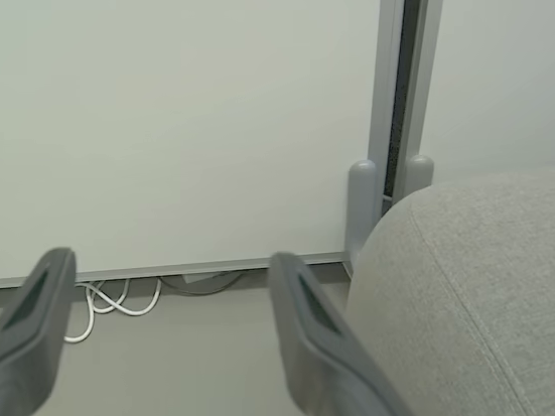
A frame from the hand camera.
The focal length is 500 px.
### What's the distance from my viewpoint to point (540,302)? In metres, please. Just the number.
0.322

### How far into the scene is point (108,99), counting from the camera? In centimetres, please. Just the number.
65.7

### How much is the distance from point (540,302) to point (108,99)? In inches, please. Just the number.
21.8

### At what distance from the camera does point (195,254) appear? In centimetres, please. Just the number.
80.3

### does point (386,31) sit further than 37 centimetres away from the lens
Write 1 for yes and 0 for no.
1

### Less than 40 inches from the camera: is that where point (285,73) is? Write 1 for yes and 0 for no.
1

